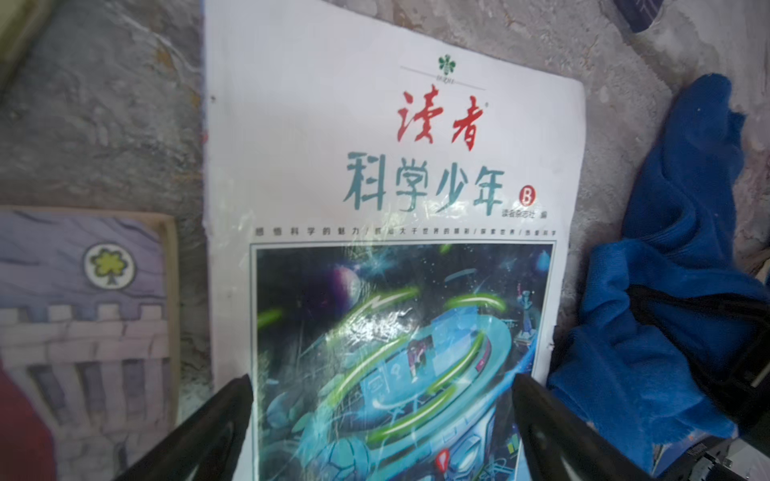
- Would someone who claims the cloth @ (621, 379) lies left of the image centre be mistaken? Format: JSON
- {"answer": "yes"}
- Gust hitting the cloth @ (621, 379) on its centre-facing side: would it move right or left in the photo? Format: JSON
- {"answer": "right"}
